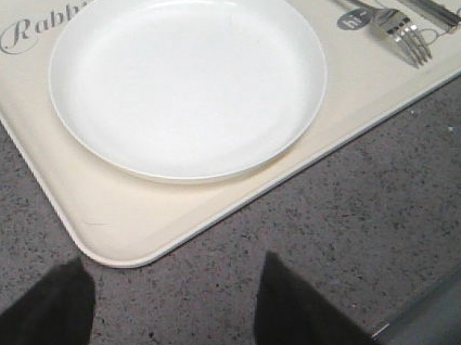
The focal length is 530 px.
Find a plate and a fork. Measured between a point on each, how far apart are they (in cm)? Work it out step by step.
Plate: at (188, 77), depth ≈ 36.9 cm
Fork: at (391, 21), depth ≈ 38.4 cm
Gap across the image ≈ 15.2 cm
Depth gap = 38.4 - 36.9 = 1.5 cm
Total distance = sqrt(gap across the image^2 + depth gap^2) = sqrt(15.2^2 + 1.5^2) = 15.3 cm
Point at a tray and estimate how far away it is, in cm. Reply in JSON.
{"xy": [123, 218], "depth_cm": 31.4}
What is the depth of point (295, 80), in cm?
36.3
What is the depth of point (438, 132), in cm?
33.6
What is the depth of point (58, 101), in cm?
34.1
